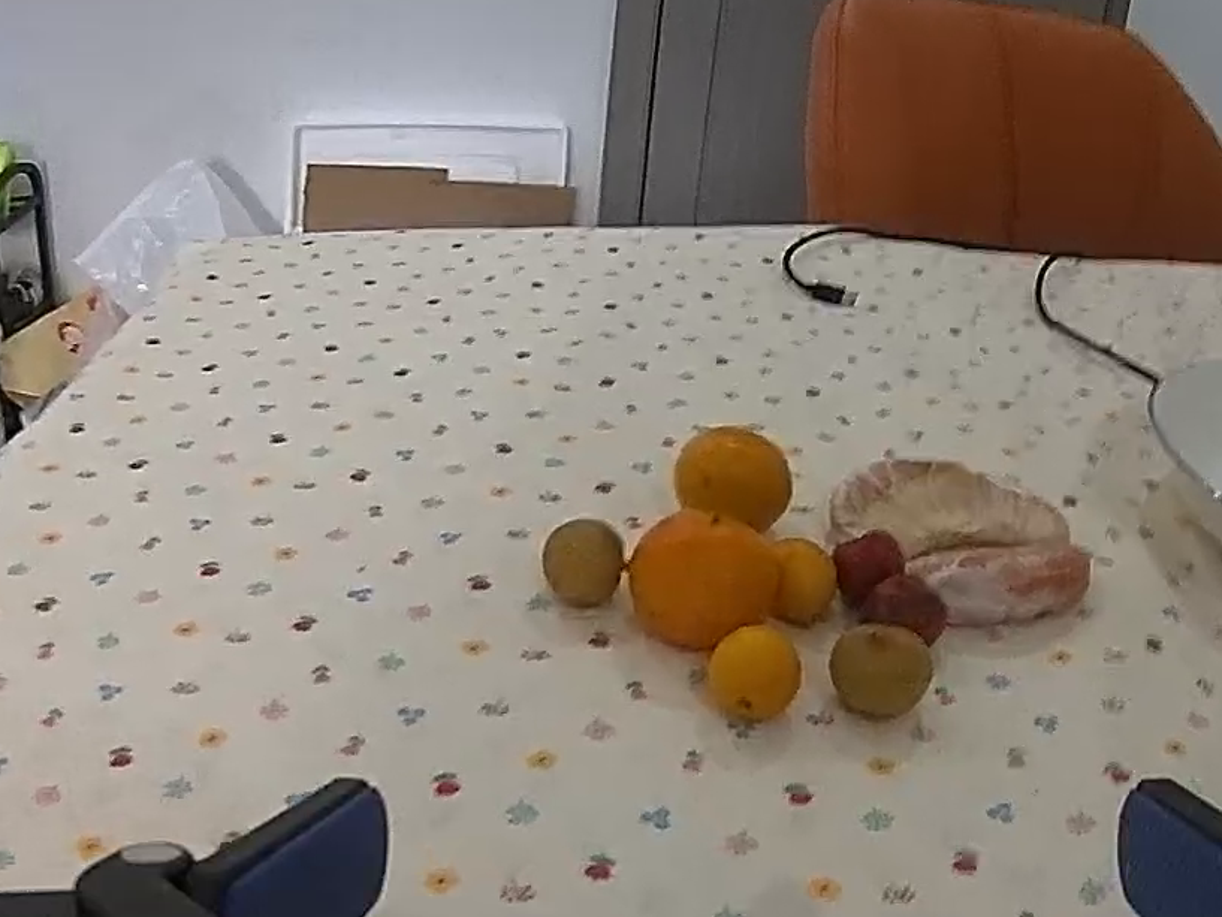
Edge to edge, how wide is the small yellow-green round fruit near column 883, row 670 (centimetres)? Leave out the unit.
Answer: 2.8
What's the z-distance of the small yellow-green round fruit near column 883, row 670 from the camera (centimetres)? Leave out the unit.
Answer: 30.1
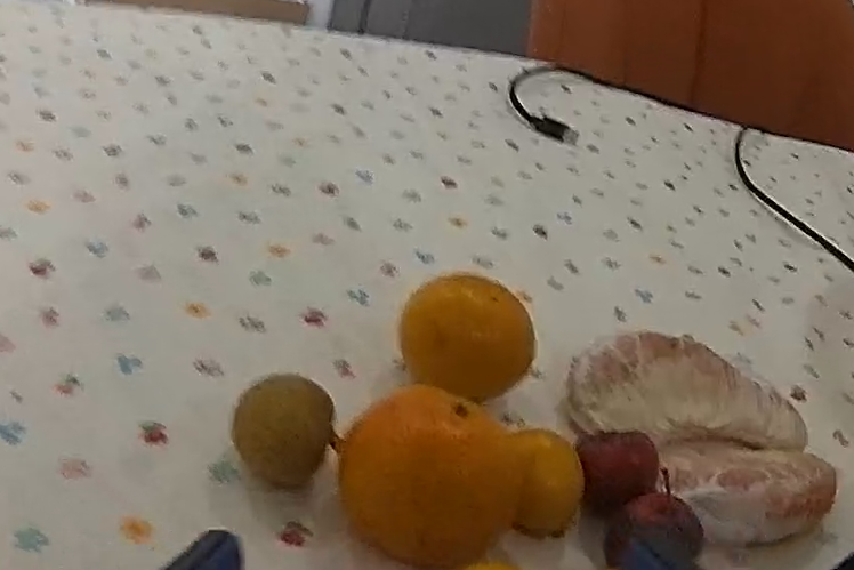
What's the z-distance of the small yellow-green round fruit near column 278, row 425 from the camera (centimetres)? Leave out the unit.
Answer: 19.7
